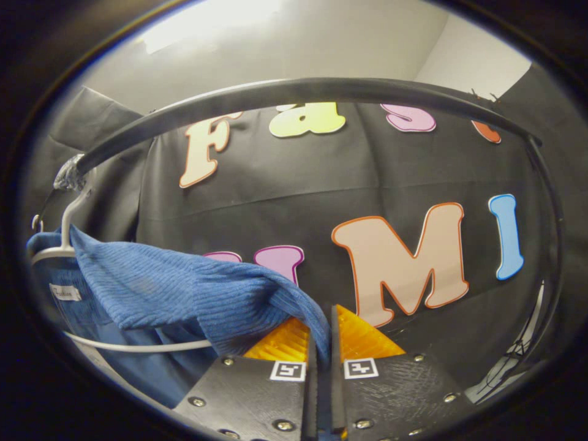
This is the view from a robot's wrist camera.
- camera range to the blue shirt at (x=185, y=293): 0.114 meters
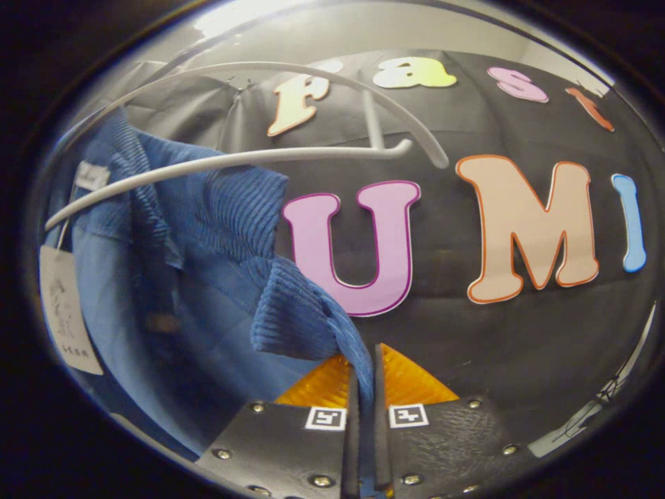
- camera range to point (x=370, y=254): 0.393 meters
